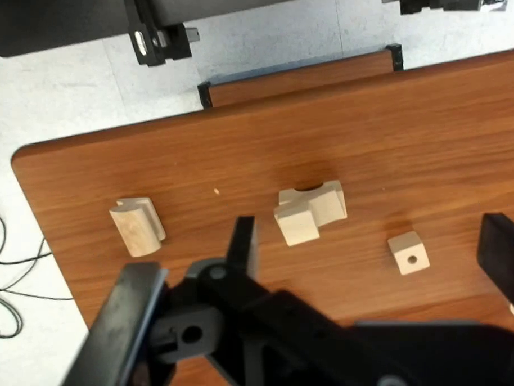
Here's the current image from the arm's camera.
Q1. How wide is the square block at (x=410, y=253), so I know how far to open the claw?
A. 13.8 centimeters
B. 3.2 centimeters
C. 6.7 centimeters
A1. B

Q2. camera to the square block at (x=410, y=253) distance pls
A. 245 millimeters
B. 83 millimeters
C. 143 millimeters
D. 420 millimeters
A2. D

